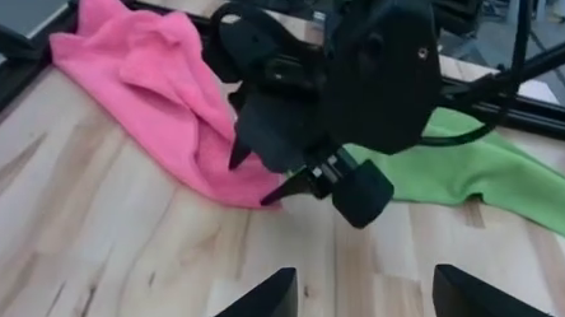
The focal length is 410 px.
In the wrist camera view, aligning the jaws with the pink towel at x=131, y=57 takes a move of 8.8 inches to the left and 2.4 inches up.
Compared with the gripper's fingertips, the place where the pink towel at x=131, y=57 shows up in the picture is higher.
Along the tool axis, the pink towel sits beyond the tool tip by 15.0 inches.
